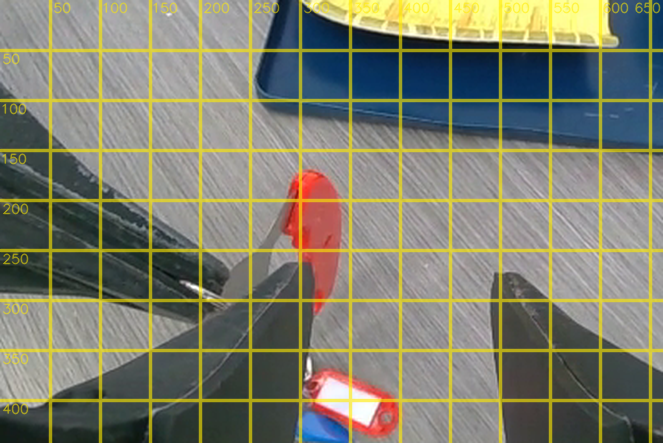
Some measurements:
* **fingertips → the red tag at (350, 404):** 175 mm
